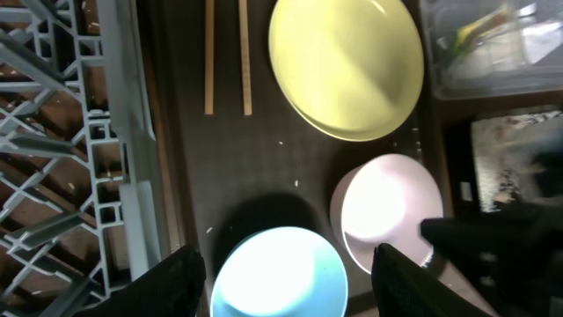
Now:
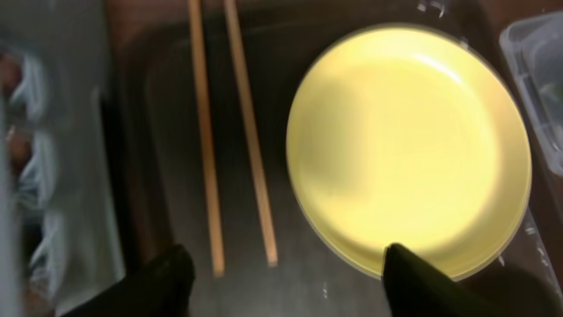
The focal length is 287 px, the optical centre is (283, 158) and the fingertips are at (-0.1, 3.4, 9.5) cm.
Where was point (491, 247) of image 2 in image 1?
[388, 129]
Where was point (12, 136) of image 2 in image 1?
out of view
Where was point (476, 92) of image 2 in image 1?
[395, 24]
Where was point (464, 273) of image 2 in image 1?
[369, 140]
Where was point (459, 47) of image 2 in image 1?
out of view
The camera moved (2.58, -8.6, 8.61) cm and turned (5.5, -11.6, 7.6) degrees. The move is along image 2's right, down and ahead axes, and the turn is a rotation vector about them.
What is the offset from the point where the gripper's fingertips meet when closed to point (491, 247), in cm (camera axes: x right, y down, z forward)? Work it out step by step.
Same point in image 1: (388, 129)
Lens distortion: small
Without the rotation = (388, 129) rotated by (-5.5, 11.6, -7.6) degrees = (455, 136)
Parallax in y = 136 − 247 = -111 px
Pixels from centre = 136 − 158 = -22 px
Depth = (focal length × move down − pixels from centre × move ahead) ÷ parallax = (287 × (-8.6) − (-22) × 8.61) ÷ (-111) = (-2468.2 − (-189.42)) ÷ (-111) = -2278.78 ÷ (-111) = 20.5 cm
Right of the camera = (x − centre x) × depth ÷ focal length = (491 − 283) × 20.5 ÷ 287 = 14.9 cm
Down from the camera = (y − centre y) × depth ÷ focal length = (247 − 158) × 20.5 ÷ 287 = 6.4 cm
From the fingertips = (right, down, depth) − fingertips = (14.9, 6.4, 20.5) − (-0.1, 3.4, 9.5) = (15.0, 3.0, 11.0) cm
If I closed now, would that point be between the fingertips? no
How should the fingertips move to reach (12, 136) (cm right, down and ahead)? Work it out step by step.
Same point in image 1: out of view, so can't triangulate
Depth by eye ≈ 18.5 cm
Right of the camera ≈ -17.7 cm
Down from the camera ≈ -1.4 cm
From the fingertips = (right, down, depth) − fingertips = (-17.7, -1.4, 18.5) − (-0.1, 3.4, 9.5) = (-17.6, -4.8, 9.0) cm
If I closed now, would that point be between the fingertips? no
